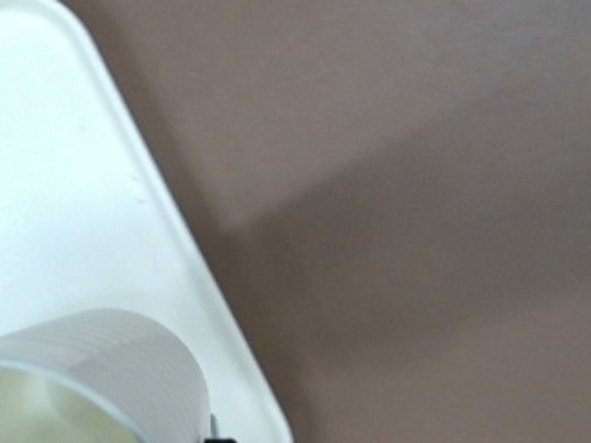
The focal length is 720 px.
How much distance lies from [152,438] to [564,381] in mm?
188

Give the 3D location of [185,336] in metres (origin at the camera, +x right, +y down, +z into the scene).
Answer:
(-0.042, 0.044, 0.270)

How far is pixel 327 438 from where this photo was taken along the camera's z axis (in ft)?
0.908

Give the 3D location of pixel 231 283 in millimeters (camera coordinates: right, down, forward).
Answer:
(-24, 23, 270)

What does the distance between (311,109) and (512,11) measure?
0.254 feet

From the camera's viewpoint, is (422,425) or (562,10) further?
(422,425)

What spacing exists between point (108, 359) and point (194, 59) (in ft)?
0.429

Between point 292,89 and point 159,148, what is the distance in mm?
54

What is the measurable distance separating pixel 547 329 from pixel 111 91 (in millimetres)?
181

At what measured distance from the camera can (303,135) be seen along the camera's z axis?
262 millimetres

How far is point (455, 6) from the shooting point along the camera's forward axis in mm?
254

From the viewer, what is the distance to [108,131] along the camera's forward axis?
260 millimetres

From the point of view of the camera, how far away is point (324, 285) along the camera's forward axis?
0.882ft

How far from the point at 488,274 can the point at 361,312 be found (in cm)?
4.8

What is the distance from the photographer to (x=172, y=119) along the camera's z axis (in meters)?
0.262

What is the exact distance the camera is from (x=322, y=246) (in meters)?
0.267

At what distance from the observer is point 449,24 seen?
0.255 metres

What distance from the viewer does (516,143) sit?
26.0 centimetres

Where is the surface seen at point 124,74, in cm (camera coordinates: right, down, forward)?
(-6.3, -5.4, 26.0)
